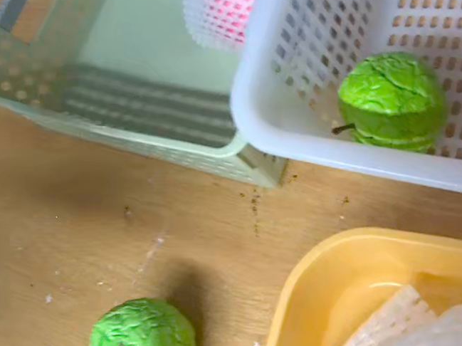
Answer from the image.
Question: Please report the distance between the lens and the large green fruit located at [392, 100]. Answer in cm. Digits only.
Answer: 27

